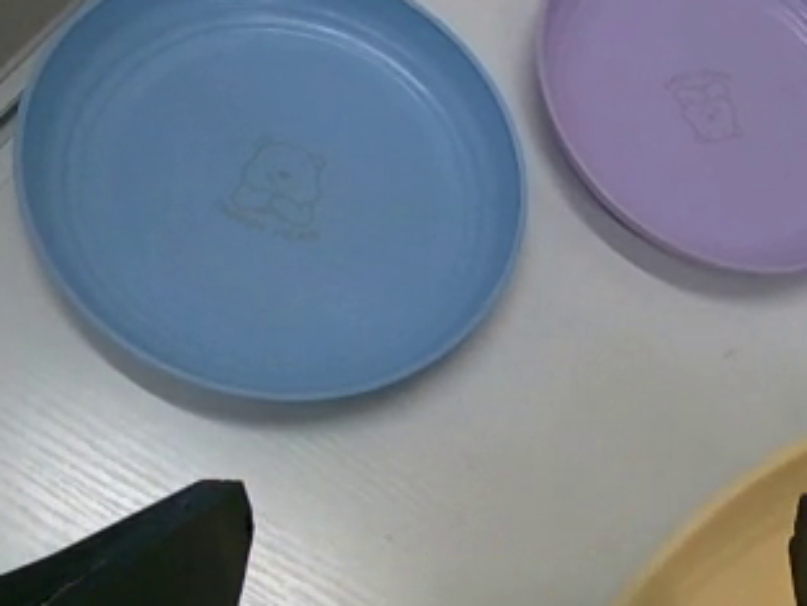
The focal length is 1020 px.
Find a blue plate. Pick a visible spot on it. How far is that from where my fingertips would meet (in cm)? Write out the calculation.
Where the fingertips would meet: at (513, 512), depth ≈ 14.9 cm
Blue plate: at (272, 176), depth ≈ 42.1 cm
Forward = object depth - fingertip depth = 42.1 - 14.9 = 27.2 cm
Right of the fingertips ≈ -11.2 cm
Down from the fingertips ≈ -10.9 cm
Total distance = sqrt(forward^2 + right^2 + down^2) = sqrt(27.2^2 + (-11.2)^2 + (-10.9)^2) = 31.4 cm
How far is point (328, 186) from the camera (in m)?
0.43
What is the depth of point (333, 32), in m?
0.45
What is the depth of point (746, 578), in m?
0.20
